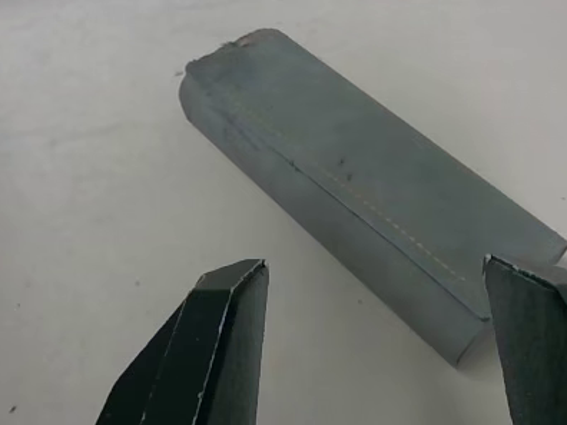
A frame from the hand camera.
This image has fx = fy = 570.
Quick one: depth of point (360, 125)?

16.5 centimetres.

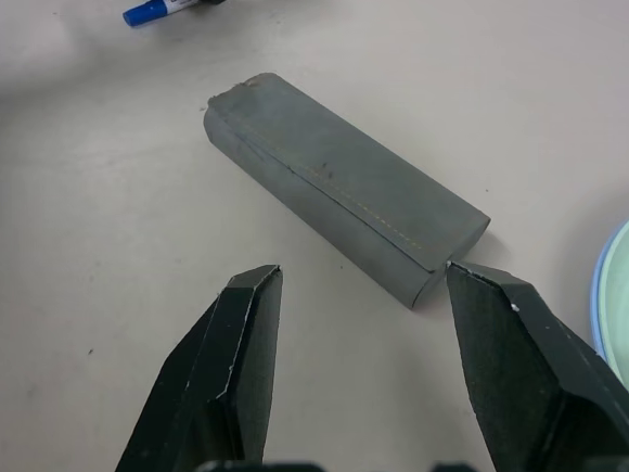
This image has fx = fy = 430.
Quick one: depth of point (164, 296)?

17.7 centimetres.

